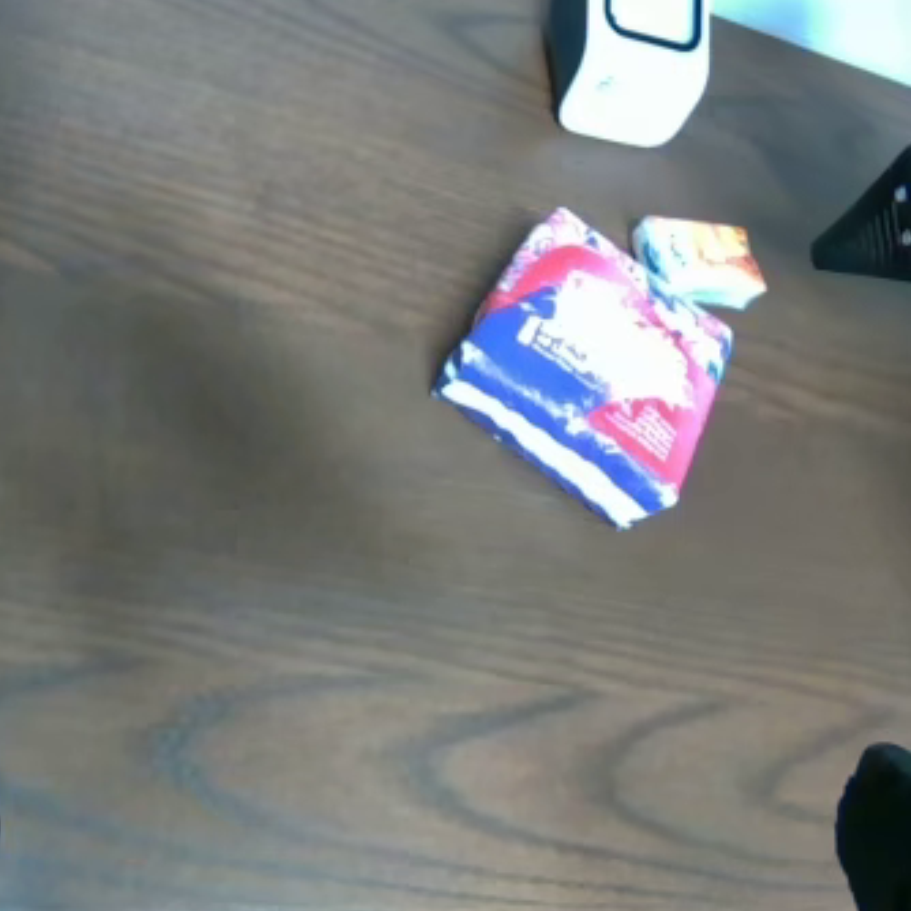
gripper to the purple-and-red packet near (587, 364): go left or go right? I'd say right.
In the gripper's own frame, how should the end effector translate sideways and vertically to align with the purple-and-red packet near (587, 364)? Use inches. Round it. Shift 3in right and 3in down.
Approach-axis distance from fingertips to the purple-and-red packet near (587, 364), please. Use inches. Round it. About 14in.
